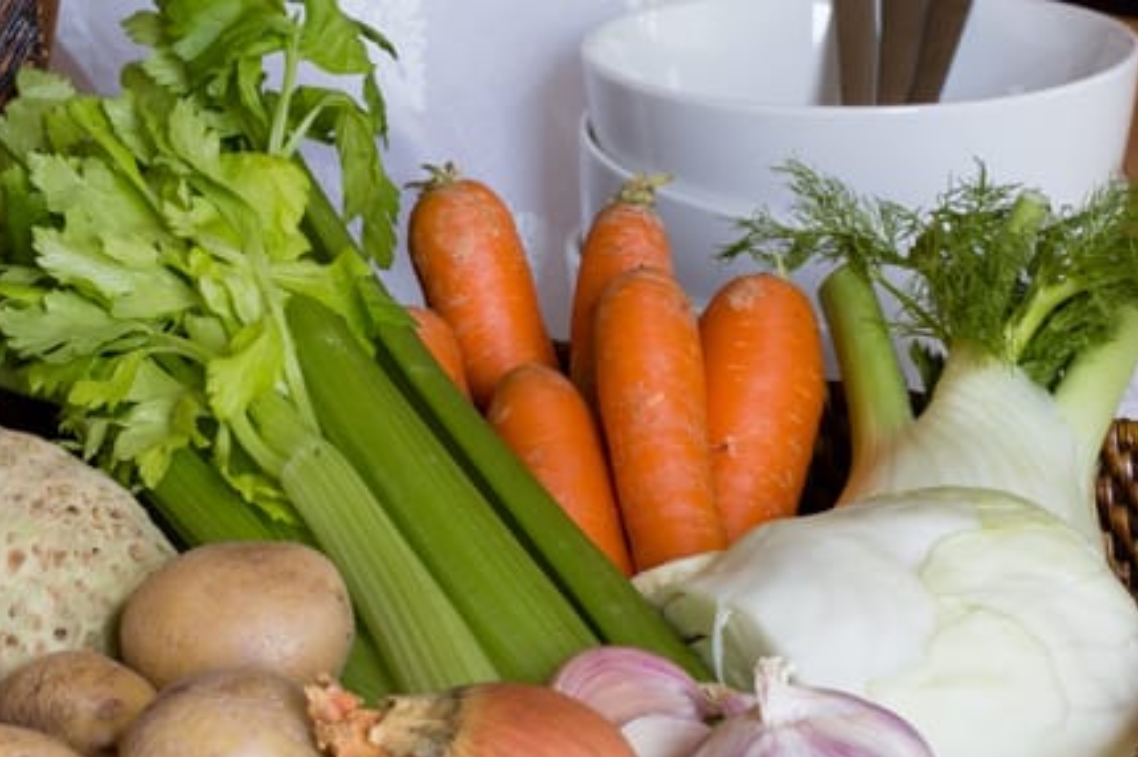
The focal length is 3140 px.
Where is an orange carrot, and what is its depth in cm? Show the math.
Location: (655, 416)
Edge pixels: (639, 268), (673, 557)
Size in the image = sqrt((673 - 639)^2 + (557 - 268)^2) = 291 px
Real size: about 10.0 cm
Depth = focal length * real size / size in the image = 3140 * 10.0 / 291 = 107.9 cm
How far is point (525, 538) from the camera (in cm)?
99.6
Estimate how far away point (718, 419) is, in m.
1.116
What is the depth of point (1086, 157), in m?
1.155
